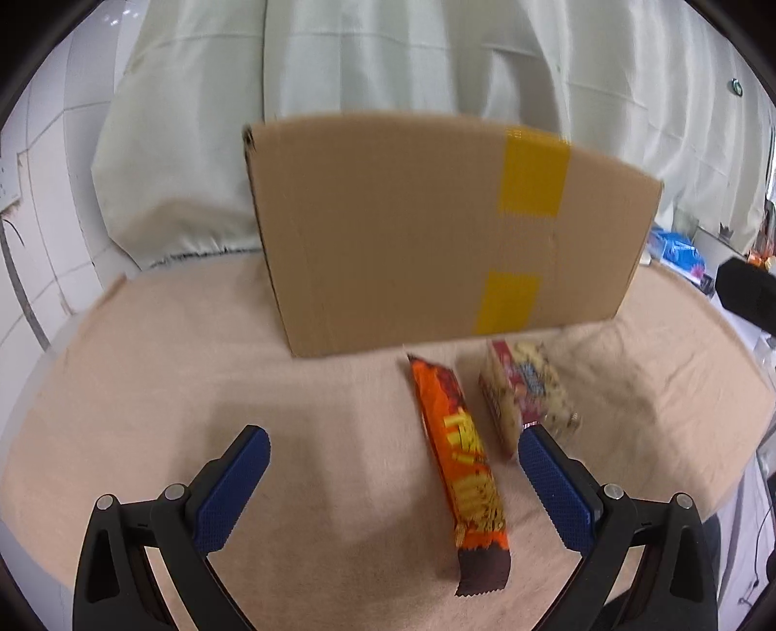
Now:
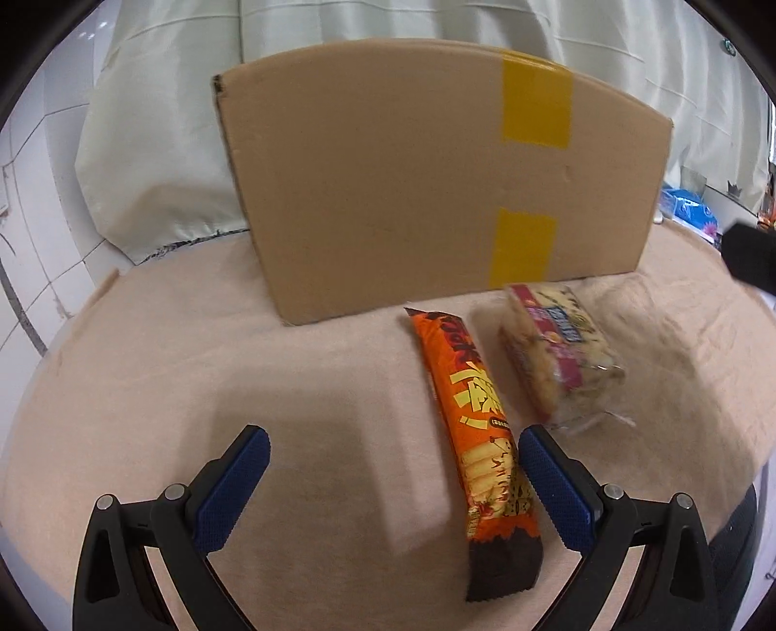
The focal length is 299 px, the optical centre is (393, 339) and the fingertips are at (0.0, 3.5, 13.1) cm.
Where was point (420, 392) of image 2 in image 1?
[414, 428]
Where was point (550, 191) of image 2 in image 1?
[538, 254]
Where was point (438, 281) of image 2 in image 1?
[432, 328]
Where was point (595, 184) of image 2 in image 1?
[580, 246]
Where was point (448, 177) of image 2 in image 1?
[449, 243]
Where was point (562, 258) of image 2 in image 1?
[544, 309]
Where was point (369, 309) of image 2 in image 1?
[369, 349]
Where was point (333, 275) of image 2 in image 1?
[341, 321]
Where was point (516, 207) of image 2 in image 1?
[505, 269]
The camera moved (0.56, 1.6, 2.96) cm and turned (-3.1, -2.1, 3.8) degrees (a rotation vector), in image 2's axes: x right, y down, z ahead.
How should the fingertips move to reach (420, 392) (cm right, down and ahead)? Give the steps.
In image 1: (414, 428)
Lens distortion: too large to triangulate
Depth by eye ≈ 14.5 cm
Right of the camera = (x − centre x) × depth ÷ focal length = (420 − 393) × 14.5 ÷ 299 = 1.3 cm
Down from the camera = (y − centre y) × depth ÷ focal length = (392 − 339) × 14.5 ÷ 299 = 2.6 cm
Offset = (right, down, depth) − fingertips = (1.3, 2.6, 14.5) − (0.0, 3.5, 13.1) = (1.3, -0.9, 1.4) cm
Would closing now pinch that exact spot? no
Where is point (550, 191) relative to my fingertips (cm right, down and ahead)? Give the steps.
In image 1: (538, 254)
Lens distortion: too large to triangulate
Depth by eye ≈ 15.2 cm
Right of the camera ≈ 9.9 cm
Down from the camera ≈ -9.3 cm
Offset = (right, down, depth) − fingertips = (9.9, -9.3, 15.2) − (0.0, 3.5, 13.1) = (9.9, -12.8, 2.1) cm
Would closing now pinch that exact spot? no
